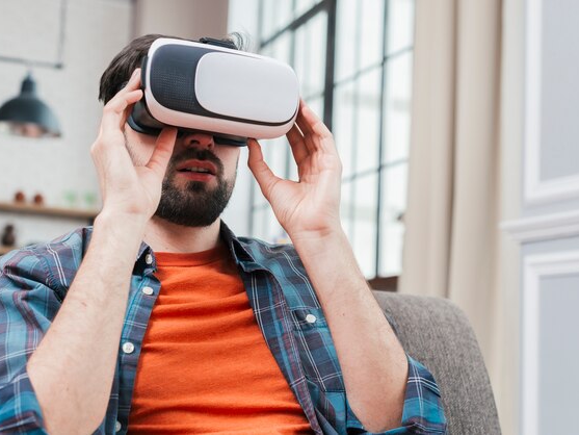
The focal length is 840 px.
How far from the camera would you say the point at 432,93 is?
100 inches

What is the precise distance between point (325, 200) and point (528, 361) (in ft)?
2.37

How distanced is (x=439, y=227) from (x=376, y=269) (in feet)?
2.89

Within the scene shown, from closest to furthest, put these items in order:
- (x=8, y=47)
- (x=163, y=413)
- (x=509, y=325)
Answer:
(x=163, y=413) → (x=509, y=325) → (x=8, y=47)

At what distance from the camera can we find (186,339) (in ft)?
3.87

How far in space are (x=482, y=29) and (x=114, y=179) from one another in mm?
1531

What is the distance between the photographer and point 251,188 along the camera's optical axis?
5040 millimetres

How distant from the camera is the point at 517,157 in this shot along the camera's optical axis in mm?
2156

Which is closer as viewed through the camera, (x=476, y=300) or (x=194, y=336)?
(x=194, y=336)

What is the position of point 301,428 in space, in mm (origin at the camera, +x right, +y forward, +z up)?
(17, 1158, -292)

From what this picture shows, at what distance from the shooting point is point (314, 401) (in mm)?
1210

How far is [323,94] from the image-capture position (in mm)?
3979

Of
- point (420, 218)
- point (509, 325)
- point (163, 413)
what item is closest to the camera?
point (163, 413)

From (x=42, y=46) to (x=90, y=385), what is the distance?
4.87m

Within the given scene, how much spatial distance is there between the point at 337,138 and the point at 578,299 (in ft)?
7.40

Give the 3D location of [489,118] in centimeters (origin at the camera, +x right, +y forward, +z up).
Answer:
(55, 232, 28)

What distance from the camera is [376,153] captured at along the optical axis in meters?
3.42

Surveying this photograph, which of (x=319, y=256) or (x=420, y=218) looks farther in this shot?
(x=420, y=218)

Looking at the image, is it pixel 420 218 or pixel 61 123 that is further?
pixel 61 123

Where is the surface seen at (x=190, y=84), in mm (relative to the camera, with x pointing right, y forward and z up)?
(-127, 1069, 170)

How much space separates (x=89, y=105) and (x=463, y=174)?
3702mm

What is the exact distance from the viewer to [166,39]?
1095 millimetres

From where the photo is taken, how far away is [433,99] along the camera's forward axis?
8.31 feet
